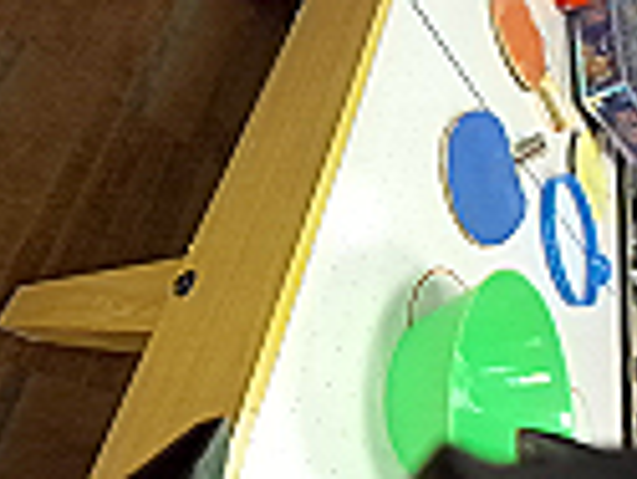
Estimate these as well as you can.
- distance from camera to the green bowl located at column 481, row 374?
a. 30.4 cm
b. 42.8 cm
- b.
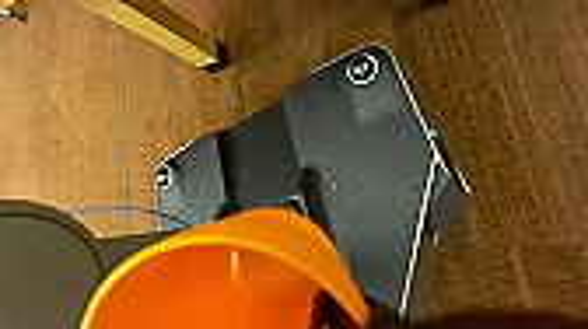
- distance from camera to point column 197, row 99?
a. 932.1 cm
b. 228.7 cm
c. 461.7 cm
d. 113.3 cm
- d.
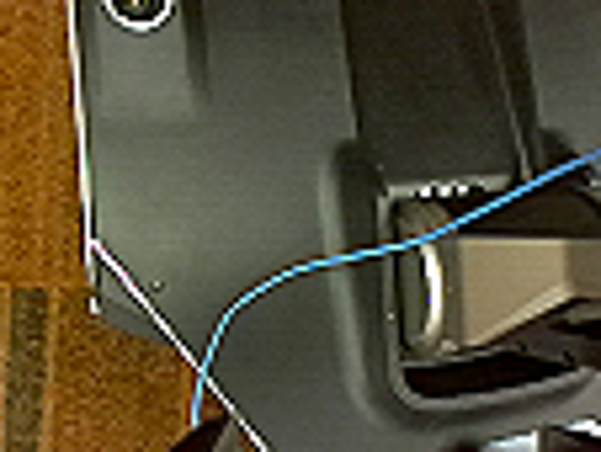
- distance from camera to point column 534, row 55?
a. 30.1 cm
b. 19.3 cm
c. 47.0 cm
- c.
